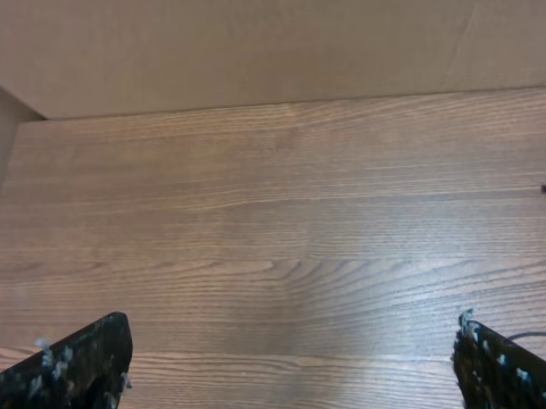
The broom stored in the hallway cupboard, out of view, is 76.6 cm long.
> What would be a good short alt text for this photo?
Gripper jaws over a bare wood-grain surface
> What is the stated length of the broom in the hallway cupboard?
The broom is stated to be 76.6 cm long.
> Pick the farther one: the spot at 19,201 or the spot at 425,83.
The spot at 19,201
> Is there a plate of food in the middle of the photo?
No
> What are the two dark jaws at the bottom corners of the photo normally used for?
Gripping and picking up objects
